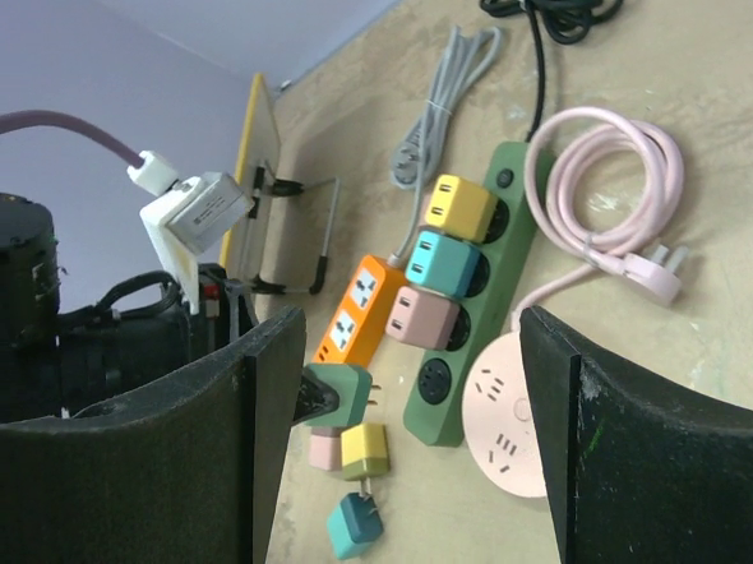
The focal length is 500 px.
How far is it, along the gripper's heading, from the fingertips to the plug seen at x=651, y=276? 9.3 centimetres
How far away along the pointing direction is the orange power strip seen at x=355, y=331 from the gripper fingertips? 17.7 centimetres
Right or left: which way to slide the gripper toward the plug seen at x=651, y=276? right
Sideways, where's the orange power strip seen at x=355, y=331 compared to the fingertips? left: 5.9 centimetres
